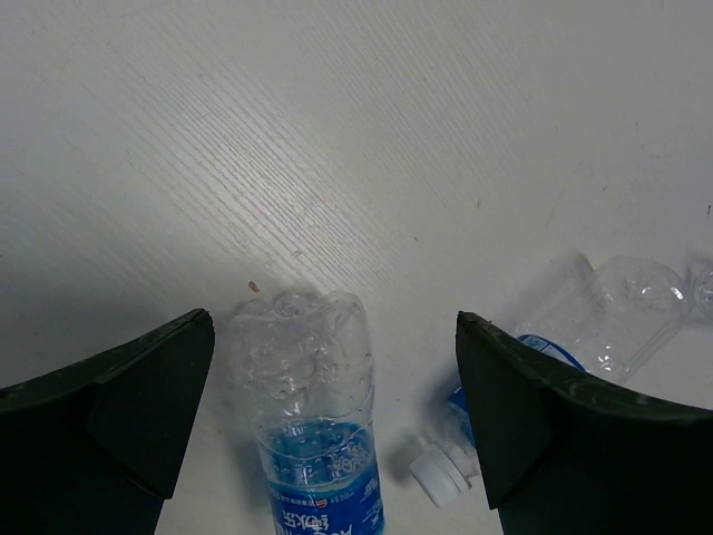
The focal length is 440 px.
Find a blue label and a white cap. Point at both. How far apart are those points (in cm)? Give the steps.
Blue label: pixel (350, 509), depth ≈ 19.6 cm
White cap: pixel (435, 470), depth ≈ 25.2 cm
Difference across the image ≈ 5.0 cm
Depth difference = 25.2 - 19.6 = 5.6 cm
Straight-line distance = sqrt(difference across the image^2 + depth difference^2) = sqrt(5.0^2 + 5.6^2) = 7.5 cm
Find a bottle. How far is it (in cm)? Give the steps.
Location: (301, 348)
Edge pixels: (249, 419), (370, 411)
Size in the image = sqrt((370 - 249)^2 + (419 - 411)^2) = 121 px
True size ≈ 5.9 cm
Depth = focal length * true size / size in the image = 440 * 5.9 / 121 = 21.5 cm
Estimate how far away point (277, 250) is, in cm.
23.1
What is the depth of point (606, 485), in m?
0.06
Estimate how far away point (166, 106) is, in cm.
20.3
